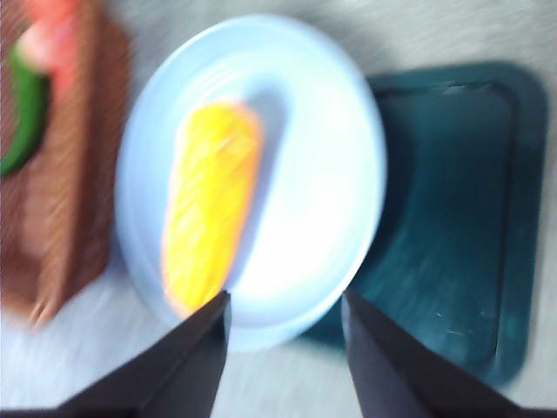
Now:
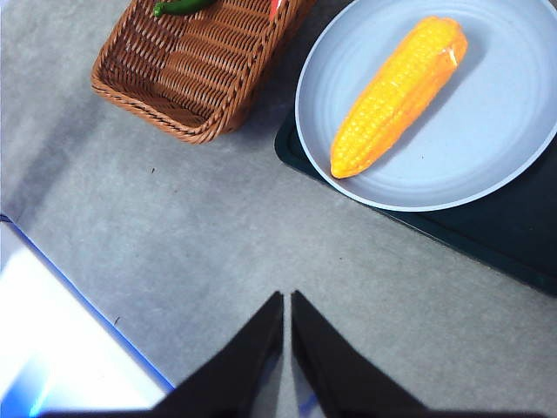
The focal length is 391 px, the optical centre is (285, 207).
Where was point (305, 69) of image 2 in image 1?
[124, 195]
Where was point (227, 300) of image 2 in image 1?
out of view
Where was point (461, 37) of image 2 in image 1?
[240, 116]
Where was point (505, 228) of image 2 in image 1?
[388, 314]
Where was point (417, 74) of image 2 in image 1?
[212, 176]
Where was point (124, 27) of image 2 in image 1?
out of view
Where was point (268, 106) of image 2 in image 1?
hidden
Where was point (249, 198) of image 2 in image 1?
[137, 350]
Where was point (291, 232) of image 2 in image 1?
hidden
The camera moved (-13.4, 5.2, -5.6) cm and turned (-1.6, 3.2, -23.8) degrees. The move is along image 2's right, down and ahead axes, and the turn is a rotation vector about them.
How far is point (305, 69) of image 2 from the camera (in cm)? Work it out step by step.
In image 1: (124, 195)
Lens distortion: small
Without the rotation = (124, 195) rotated by (1.6, -3.2, 23.8) degrees = (119, 114)
Shift in x = 119 - 305 = -186 px
Pixels from centre = 119 - 285 = -166 px
Depth = (focal length * move right - pixels from centre * move ahead) / shift = (391 * (-13.4) - (-166) * (-5.6)) / (-186) = (-5239.4 - 929.6) / (-186) = -6169 / (-186) = 33.2 cm
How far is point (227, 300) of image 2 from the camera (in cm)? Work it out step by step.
In image 1: out of view, so can't triangulate
Estimated depth: about 34.3 cm
